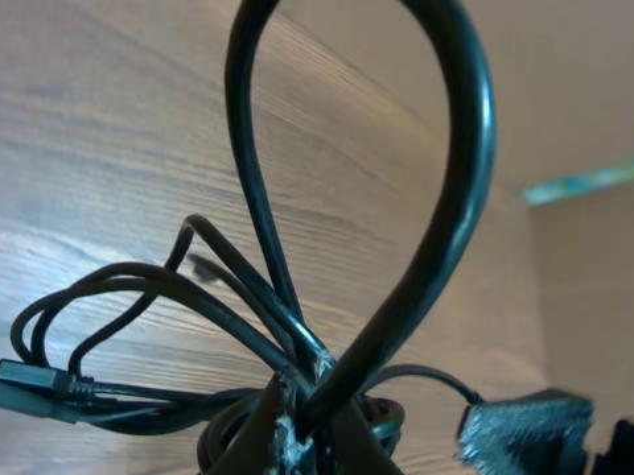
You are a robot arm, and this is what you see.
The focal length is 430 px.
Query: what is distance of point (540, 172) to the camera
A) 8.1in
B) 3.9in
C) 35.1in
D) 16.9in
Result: C
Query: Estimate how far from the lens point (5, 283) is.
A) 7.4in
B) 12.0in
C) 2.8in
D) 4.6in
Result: B
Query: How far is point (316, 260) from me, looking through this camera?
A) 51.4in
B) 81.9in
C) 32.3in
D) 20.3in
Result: D
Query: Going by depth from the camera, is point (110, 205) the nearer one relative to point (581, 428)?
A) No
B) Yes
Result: A
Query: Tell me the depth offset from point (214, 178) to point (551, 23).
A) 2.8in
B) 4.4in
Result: B
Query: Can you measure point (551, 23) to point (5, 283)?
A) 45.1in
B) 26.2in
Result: B
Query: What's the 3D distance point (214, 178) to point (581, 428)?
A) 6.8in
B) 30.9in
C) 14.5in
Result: C
